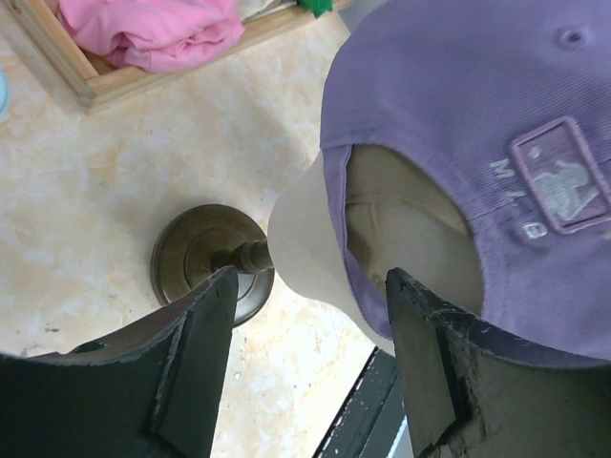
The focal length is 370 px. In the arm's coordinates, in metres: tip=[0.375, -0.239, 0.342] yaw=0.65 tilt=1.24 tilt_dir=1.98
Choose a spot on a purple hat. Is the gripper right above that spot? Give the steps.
Purple hat: pixel (491, 105)
Where the gripper would land: (146, 317)
Gap right in the image ~ 0.035 m
Gap up in the image ~ 0.058 m
Image right, in the arm's axes = (cos(yaw), sin(yaw)) = (cos(0.65), sin(0.65)) = (0.796, 0.605)
Image up, in the arm's axes = (-sin(yaw), cos(yaw)) = (-0.605, 0.796)
Move = gap right * image right + gap up * image up = 0.035 * (0.796, 0.605) + 0.058 * (-0.605, 0.796) = (-0.007, 0.067) m
New position = tip + move = (0.375, -0.239) + (-0.007, 0.067) = (0.368, -0.172) m
Distance to move = sqrt((-0.007)**2 + 0.067**2) = 0.067 m
Lined up (within 0.02 m)? 0.067 >= 0.02, so no
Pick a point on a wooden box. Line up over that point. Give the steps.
Wooden box: pixel (96, 83)
Where the gripper would land: (146, 317)
Gap right in the image ~ -0.089 m
Gap up in the image ~ 0.221 m
Image right, in the arm's axes = (cos(yaw), sin(yaw)) = (cos(0.65), sin(0.65)) = (0.796, 0.605)
Image up, in the arm's axes = (-sin(yaw), cos(yaw)) = (-0.605, 0.796)
Move = gap right * image right + gap up * image up = -0.089 * (0.796, 0.605) + 0.221 * (-0.605, 0.796) = (-0.205, 0.122) m
New position = tip + move = (0.375, -0.239) + (-0.205, 0.122) = (0.170, -0.117) m
Distance to move = sqrt((-0.205)**2 + 0.122**2) = 0.239 m
Lined up to begin with (within 0.02 m)? 0.239 >= 0.02, so no
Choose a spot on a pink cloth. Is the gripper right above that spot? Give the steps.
Pink cloth: pixel (156, 35)
Where the gripper would land: (146, 317)
Gap right in the image ~ -0.046 m, ignoring height (the point only appears right of the landing spot because of the viewpoint)
Gap up in the image ~ 0.279 m
Image right, in the arm's axes = (cos(yaw), sin(yaw)) = (cos(0.65), sin(0.65)) = (0.796, 0.605)
Image up, in the arm's axes = (-sin(yaw), cos(yaw)) = (-0.605, 0.796)
Move = gap right * image right + gap up * image up = -0.046 * (0.796, 0.605) + 0.279 * (-0.605, 0.796) = (-0.205, 0.194) m
New position = tip + move = (0.375, -0.239) + (-0.205, 0.194) = (0.170, -0.045) m
Distance to move = sqrt((-0.205)**2 + 0.194**2) = 0.282 m
Lined up (within 0.02 m)? 0.282 >= 0.02, so no
